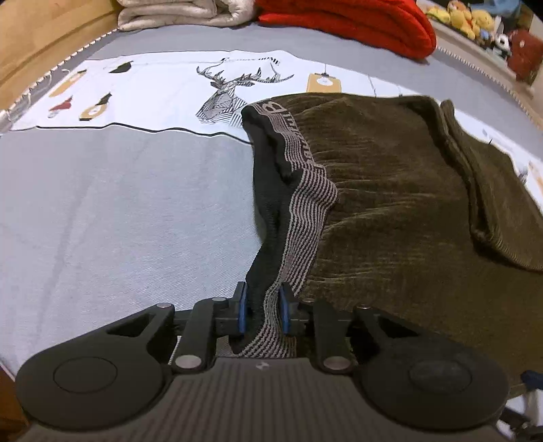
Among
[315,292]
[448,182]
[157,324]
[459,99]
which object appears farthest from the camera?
[459,99]

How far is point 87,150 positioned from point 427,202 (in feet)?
1.37

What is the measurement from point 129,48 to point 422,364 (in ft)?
2.69

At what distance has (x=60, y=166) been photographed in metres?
0.26

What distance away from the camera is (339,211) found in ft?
0.67

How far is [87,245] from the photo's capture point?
8.04 inches

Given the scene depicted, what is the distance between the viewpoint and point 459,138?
26.9 centimetres

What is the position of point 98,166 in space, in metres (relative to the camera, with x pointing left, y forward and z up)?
(0.203, 0.256, 0.076)

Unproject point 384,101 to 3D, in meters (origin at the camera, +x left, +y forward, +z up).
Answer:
(-0.202, 0.350, 0.214)

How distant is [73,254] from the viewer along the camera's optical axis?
0.649 ft

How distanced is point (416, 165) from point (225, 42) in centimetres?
52.7

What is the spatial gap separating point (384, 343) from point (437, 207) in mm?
213

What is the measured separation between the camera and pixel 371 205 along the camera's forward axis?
209 millimetres

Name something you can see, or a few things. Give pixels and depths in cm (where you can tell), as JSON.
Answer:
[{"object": "white printed cover", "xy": [169, 88], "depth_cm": 35.1}, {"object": "beige folded blanket", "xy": [183, 13]}, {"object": "grey-blue sheet", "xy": [118, 211], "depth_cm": 22.6}, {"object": "red blanket", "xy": [345, 24], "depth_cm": 54.4}]

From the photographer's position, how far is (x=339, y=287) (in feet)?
0.57

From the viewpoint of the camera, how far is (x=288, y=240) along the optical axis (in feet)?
0.57

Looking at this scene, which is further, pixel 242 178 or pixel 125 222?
pixel 242 178

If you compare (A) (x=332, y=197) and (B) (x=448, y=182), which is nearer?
(A) (x=332, y=197)
